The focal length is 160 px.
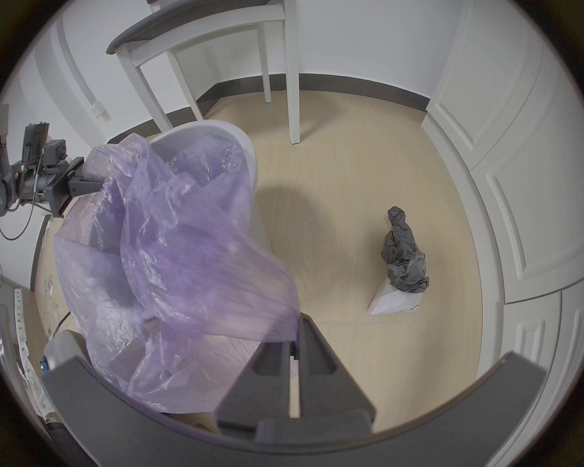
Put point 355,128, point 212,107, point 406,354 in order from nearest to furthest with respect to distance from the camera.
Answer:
point 406,354 → point 355,128 → point 212,107

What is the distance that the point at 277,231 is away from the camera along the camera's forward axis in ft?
1.16

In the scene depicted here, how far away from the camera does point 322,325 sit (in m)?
0.28

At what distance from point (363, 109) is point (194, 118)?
769 mm

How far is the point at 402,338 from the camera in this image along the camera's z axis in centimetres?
24.8

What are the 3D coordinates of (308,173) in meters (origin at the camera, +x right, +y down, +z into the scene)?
(0.047, -0.167, 0.412)

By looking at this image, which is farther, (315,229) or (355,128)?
(355,128)

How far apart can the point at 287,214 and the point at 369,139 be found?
413 millimetres

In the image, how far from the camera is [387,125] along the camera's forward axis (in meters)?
0.50

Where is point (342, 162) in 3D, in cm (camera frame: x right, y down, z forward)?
(14.8, -20.9, 42.3)

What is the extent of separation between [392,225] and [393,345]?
0.25m

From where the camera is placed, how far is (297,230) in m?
0.35

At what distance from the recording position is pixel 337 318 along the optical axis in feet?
0.91

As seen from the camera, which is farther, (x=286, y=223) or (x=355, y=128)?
(x=355, y=128)

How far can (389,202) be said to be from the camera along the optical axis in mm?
368

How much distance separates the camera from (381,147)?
447 mm

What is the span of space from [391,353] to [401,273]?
172mm

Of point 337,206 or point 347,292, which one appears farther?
point 337,206

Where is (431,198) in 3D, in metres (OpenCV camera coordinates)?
(0.418, -0.107, 0.368)

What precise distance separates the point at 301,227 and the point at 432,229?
13.94 inches

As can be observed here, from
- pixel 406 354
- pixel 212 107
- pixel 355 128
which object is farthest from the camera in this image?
pixel 212 107

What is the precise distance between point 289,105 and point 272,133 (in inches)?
5.94

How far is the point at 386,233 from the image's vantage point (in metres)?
0.34
